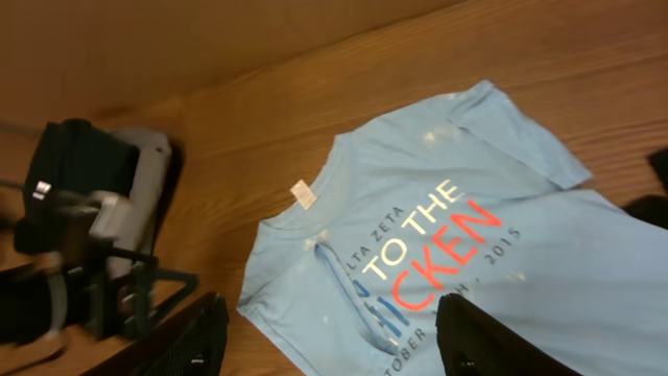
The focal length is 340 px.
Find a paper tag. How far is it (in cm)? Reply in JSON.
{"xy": [300, 189], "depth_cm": 56.9}
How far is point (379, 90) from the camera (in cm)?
55.7
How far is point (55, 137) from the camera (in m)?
0.59
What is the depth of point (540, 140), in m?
0.45
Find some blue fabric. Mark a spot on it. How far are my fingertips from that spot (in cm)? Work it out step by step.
Where the fingertips would meet: at (330, 311), depth ≈ 9.5 cm
Blue fabric: at (449, 213), depth ≈ 47.5 cm
Forward = object depth - fingertip depth = 47.5 - 9.5 = 38.0 cm
Right of the fingertips ≈ 16.6 cm
Down from the fingertips ≈ 0.3 cm
Straight-line distance = √(forward² + right² + down²) = √(38.0² + 16.6² + 0.3²) = 41.5 cm
